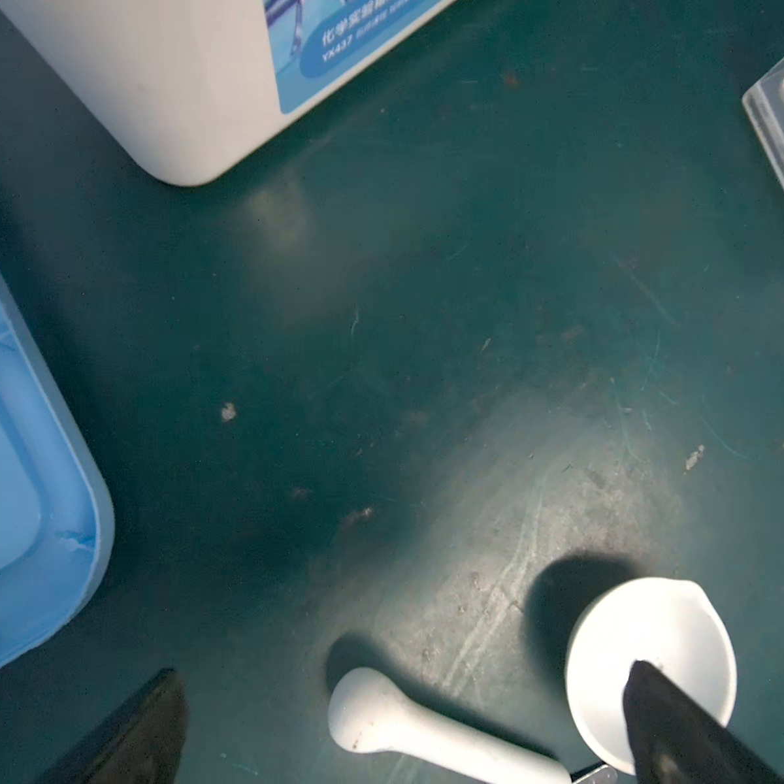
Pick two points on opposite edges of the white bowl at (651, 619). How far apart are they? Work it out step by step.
Physical span ≈ 6.3 cm
Edges: (570, 709), (725, 627)
Span in the image = √((725 - 570)² + (709 - 627)²) = 175 px
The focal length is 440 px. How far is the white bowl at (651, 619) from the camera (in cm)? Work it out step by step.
Depth = focal length × physical span / span in the image = 440 × 6.3 / 175 = 15.8 cm
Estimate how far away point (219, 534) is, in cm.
16.0
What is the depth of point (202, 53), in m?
0.106
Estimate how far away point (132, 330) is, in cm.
15.7
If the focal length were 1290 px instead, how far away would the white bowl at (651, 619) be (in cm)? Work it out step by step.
Depth = focal length × physical span / span in the image = 1290 × 6.3 / 175 = 46.4 cm
